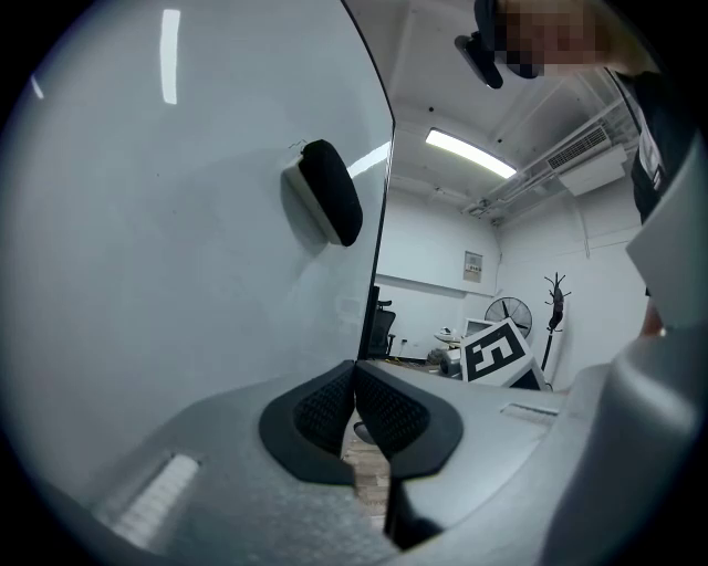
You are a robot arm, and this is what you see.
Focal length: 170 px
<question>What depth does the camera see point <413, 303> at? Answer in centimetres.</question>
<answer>Depth: 293.8 cm.</answer>
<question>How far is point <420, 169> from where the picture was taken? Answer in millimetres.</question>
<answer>The depth is 2486 mm.</answer>
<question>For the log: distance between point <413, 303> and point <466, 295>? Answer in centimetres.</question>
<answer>Just about 118.1 cm.</answer>
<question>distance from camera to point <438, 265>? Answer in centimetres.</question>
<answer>294.3 cm from the camera.</answer>
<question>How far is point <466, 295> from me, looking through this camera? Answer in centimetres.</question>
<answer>Close to 298.5 cm.</answer>
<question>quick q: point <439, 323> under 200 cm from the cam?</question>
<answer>No.</answer>
